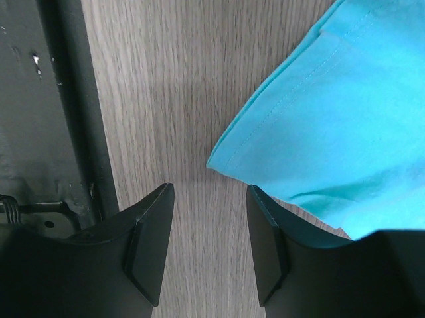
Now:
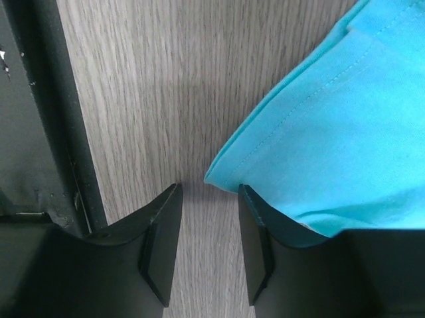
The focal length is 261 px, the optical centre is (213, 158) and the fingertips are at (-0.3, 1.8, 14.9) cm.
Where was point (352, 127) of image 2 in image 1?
[330, 115]
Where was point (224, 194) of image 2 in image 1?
[224, 178]
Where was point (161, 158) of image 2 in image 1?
[168, 147]
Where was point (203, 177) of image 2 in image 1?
[205, 163]
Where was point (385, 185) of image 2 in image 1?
[363, 166]
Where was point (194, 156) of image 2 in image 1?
[197, 144]
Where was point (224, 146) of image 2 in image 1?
[223, 134]
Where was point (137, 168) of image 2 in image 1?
[147, 157]
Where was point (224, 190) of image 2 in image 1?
[224, 174]
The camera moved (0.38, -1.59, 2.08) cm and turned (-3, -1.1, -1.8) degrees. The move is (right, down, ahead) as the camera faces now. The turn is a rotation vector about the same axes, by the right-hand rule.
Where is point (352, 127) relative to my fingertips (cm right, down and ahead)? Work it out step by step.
Same point in image 1: (330, 115)
Lens distortion: small
Corrected for the turn = (330, 115) rotated by (3, 1.1, 1.8) degrees = (339, 104)
Parallax in y = 104 − 127 = -23 px
Pixels from centre = 104 − 158 = -54 px
Depth = (focal length × move down − pixels from centre × move ahead) / parallax = (261 × (-1.59) − (-54) × 2.08) / (-23) = (-414.99 − (-112.32)) / (-23) = -302.67 / (-23) = 13.2 cm
Right of the camera = (x − centre x) × depth / focal length = (352 − 213) × 13.2 / 261 = 7.0 cm
Down from the camera = (y − centre y) × depth / focal length = (127 − 158) × 13.2 / 261 = -1.6 cm
Offset = (right, down, depth) − fingertips = (7.0, -1.6, 13.2) − (-0.3, 1.8, 14.9) = (7.3, -3.4, -1.7) cm
Would the fingertips close on that exact spot? no
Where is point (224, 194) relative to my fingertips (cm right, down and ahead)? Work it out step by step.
Same point in image 1: (224, 178)
Lens distortion: small
Corrected for the turn = (224, 178) rotated by (3, 1.1, 1.8) degrees = (229, 165)
Parallax in y = 165 − 194 = -29 px
Pixels from centre = 165 − 158 = 7 px
Depth = (focal length × move down − pixels from centre × move ahead) / parallax = (261 × (-1.59) − 7 × 2.08) / (-29) = (-414.99 − 14.56) / (-29) = -429.55 / (-29) = 14.8 cm
Right of the camera = (x − centre x) × depth / focal length = (224 − 213) × 14.8 / 261 = 0.6 cm
Down from the camera = (y − centre y) × depth / focal length = (194 − 158) × 14.8 / 261 = 2.0 cm
Offset = (right, down, depth) − fingertips = (0.6, 2.0, 14.8) − (-0.3, 1.8, 14.9) = (0.9, 0.2, -0.1) cm
Would the fingertips close on that exact spot? yes
